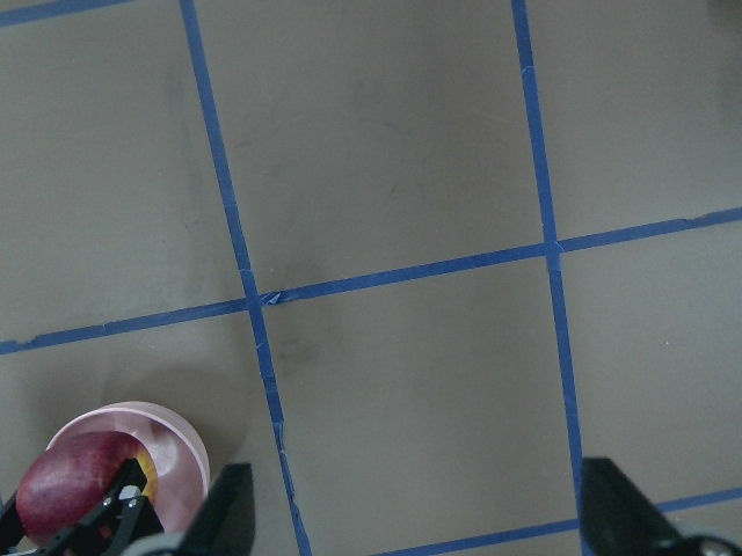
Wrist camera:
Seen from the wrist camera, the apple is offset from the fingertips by 19.9 cm left.
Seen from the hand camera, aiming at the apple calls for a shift down.
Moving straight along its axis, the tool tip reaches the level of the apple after 15.9 cm.
